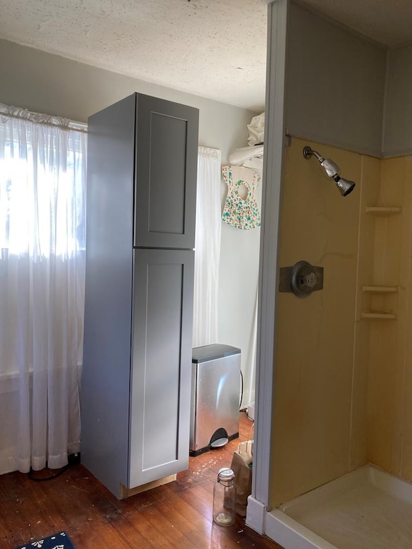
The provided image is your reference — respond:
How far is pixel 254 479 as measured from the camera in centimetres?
217

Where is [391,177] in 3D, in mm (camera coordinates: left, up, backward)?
(-1011, 525, -2480)

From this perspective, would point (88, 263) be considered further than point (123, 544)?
Yes

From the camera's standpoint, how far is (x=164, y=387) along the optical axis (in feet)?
8.00

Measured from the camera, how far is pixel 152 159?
230cm

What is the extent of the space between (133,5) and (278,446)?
2137mm

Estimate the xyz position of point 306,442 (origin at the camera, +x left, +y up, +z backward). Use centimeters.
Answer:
(-50, -83, -226)

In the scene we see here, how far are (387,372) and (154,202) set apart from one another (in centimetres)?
157

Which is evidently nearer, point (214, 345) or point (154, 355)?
point (154, 355)

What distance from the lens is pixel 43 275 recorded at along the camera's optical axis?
2604mm

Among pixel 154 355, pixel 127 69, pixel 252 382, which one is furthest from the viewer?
pixel 252 382

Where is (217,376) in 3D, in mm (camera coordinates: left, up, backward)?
(-79, -675, -3023)

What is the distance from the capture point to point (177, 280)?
97.1 inches

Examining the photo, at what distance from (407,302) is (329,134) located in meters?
0.98

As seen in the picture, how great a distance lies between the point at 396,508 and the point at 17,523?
6.06 feet

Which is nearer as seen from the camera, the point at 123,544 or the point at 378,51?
the point at 123,544

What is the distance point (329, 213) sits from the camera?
2.29m

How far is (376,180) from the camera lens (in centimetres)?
250

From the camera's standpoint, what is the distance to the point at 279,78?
2.04 meters

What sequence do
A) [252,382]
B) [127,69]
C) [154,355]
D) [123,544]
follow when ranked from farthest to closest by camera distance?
[252,382] > [127,69] > [154,355] > [123,544]

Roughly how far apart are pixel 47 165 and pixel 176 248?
0.90m

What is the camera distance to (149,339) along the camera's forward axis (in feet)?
7.71

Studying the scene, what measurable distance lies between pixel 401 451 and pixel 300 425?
67 cm
